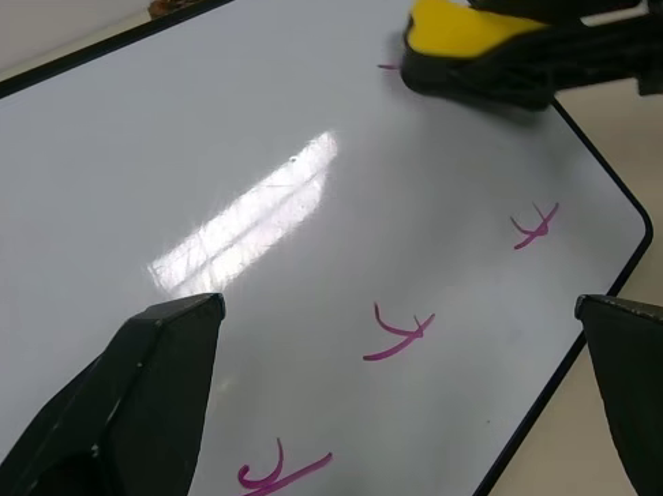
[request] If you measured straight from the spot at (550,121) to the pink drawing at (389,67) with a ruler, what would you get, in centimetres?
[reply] Roughly 8.8 cm.
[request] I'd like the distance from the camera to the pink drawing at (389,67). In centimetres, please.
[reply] Roughly 23.1 cm.
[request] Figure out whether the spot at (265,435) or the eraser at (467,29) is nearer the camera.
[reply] The spot at (265,435).
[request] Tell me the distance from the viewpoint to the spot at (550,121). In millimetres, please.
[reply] Roughly 259 mm.
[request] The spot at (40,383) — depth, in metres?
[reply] Roughly 0.140 m.
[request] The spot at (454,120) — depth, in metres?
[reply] Roughly 0.234 m.
